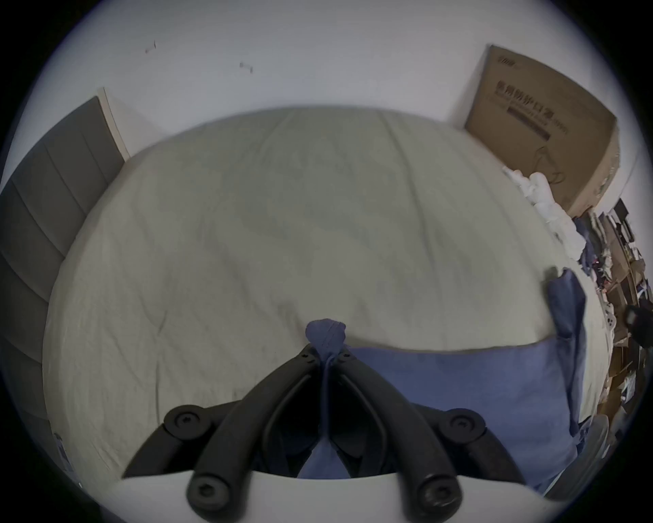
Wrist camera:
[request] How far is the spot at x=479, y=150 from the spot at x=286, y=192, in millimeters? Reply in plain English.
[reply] Taking depth into account, the spot at x=479, y=150 and the spot at x=286, y=192 are 683 mm apart.
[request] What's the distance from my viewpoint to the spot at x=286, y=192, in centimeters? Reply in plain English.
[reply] The spot at x=286, y=192 lies at roughly 24.2 cm from the camera.
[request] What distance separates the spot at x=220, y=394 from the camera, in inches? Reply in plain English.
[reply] The camera is separated from the spot at x=220, y=394 by 4.6 in.
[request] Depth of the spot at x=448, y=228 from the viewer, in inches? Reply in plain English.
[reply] The range from the camera to the spot at x=448, y=228 is 8.7 in.
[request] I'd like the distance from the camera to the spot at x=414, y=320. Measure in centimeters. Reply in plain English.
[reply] The z-distance from the camera to the spot at x=414, y=320 is 15.8 cm.
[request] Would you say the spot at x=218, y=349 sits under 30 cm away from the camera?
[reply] Yes.
